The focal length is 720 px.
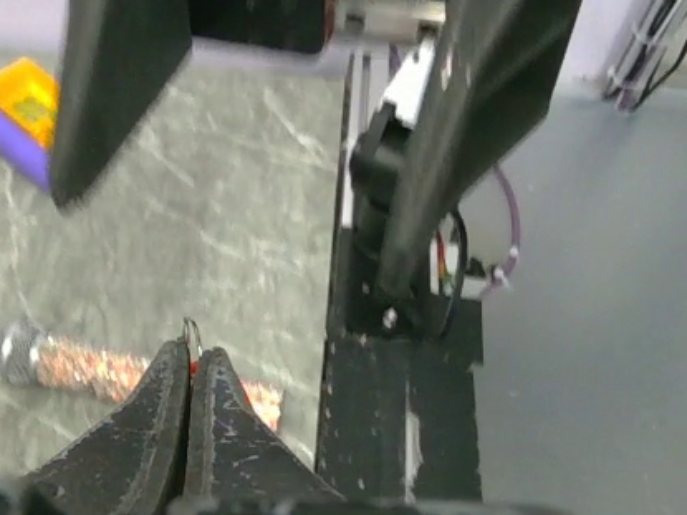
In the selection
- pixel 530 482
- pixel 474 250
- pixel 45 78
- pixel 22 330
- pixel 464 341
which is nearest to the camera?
pixel 22 330

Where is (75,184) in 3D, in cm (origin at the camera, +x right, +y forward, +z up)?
(-5.9, 15.0, 1.6)

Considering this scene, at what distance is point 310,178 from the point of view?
712 millimetres

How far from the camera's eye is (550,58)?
0.162 m

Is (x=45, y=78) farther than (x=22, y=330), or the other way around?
(x=45, y=78)

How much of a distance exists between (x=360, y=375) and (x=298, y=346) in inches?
2.14

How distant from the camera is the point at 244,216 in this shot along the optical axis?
66.9cm

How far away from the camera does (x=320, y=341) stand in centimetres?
59.1

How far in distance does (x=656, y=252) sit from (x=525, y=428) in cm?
24.0

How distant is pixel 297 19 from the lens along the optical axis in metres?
0.193

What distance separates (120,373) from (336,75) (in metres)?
0.459

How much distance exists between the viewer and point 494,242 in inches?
26.84

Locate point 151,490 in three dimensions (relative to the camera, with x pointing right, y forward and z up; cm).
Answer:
(-2.1, 7.4, -2.5)

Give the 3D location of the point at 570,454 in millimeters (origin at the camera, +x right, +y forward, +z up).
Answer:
(164, 554, -145)

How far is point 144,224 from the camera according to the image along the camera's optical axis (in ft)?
2.122

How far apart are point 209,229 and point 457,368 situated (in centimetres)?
25.1

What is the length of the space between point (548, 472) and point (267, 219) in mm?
318

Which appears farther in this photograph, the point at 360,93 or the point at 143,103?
the point at 360,93

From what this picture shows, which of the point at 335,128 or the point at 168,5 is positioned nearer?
the point at 168,5

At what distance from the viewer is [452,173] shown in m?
0.137

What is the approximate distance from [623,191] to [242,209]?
0.372 m

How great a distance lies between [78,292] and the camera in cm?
58.8

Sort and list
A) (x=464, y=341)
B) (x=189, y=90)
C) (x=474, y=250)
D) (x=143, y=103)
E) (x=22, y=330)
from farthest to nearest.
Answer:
(x=189, y=90), (x=474, y=250), (x=464, y=341), (x=22, y=330), (x=143, y=103)
